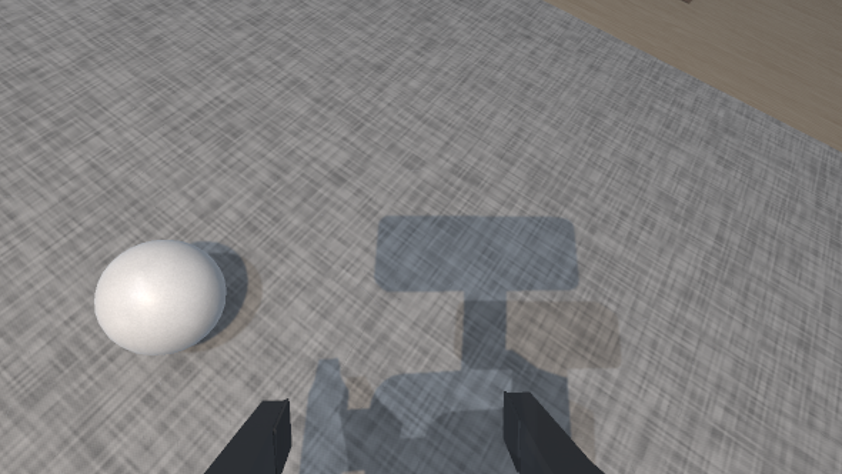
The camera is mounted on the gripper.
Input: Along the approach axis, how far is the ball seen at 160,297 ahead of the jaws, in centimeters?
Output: 3.2 cm.
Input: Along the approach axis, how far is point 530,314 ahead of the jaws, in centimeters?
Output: 8.6 cm.
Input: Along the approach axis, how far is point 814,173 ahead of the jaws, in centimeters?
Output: 16.8 cm.
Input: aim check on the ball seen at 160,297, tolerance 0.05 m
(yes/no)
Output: no
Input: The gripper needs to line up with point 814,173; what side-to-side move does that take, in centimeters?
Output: About 29.4 cm to the right, I think.
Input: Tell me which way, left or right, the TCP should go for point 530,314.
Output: It's right for point 530,314.
